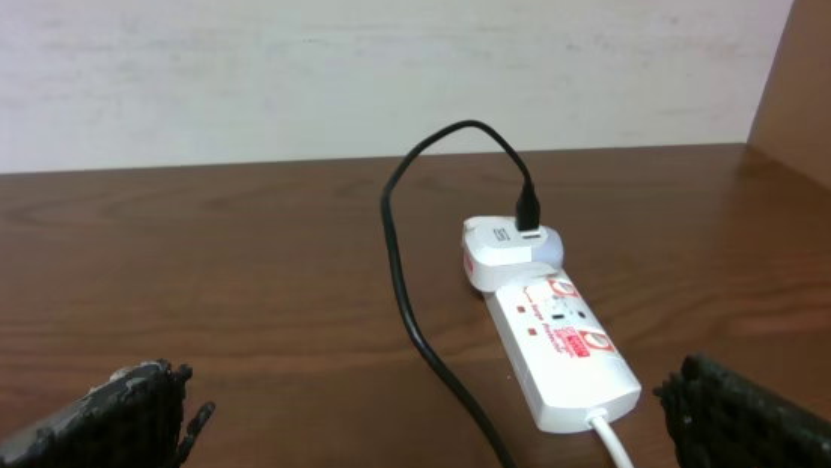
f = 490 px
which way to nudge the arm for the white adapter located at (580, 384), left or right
right
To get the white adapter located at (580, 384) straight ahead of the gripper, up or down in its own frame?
Down.
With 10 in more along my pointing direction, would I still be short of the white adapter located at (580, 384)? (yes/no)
No.
